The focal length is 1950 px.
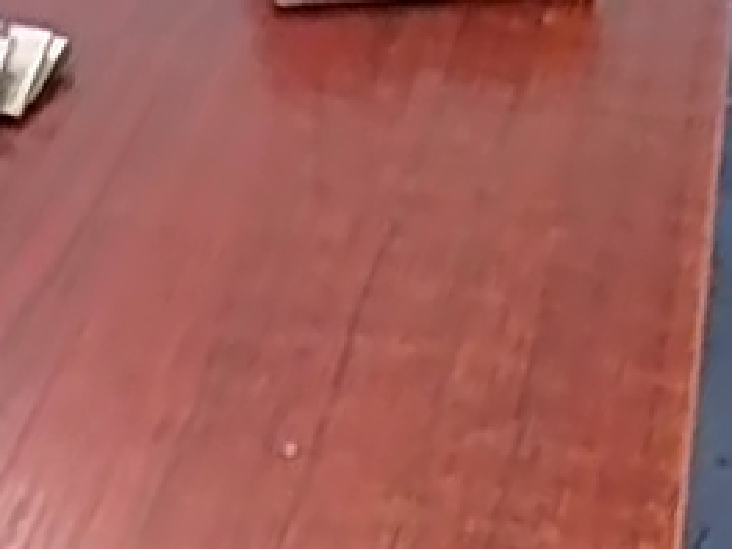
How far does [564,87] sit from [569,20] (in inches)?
1.98

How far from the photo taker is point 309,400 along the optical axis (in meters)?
0.46

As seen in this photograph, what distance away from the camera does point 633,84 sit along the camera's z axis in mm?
593

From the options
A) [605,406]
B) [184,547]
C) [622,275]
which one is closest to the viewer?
[184,547]

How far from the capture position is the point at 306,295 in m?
0.49

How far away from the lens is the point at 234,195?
1.772 ft

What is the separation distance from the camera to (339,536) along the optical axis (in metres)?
0.42

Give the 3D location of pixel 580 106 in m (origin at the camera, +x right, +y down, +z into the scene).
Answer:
(0.063, -0.049, 0.575)

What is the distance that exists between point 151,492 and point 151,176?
0.14 metres

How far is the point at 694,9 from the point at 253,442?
0.28 meters

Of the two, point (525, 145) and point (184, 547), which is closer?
point (184, 547)

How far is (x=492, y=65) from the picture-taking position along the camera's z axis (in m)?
0.61

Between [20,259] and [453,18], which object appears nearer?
[20,259]

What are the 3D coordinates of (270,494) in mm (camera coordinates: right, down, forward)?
(-21, 48, 426)

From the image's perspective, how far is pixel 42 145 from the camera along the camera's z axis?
57.0 centimetres

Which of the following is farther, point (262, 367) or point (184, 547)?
point (262, 367)

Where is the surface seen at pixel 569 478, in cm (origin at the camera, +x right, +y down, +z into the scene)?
(4.5, 4.5, 43.3)

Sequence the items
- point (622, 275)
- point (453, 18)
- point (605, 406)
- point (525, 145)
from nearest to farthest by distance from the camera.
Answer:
point (605, 406)
point (622, 275)
point (525, 145)
point (453, 18)

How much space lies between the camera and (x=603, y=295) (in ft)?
1.63

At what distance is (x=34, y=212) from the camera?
532 mm

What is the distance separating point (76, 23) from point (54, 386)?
0.620 feet

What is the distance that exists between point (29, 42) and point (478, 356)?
18.4cm
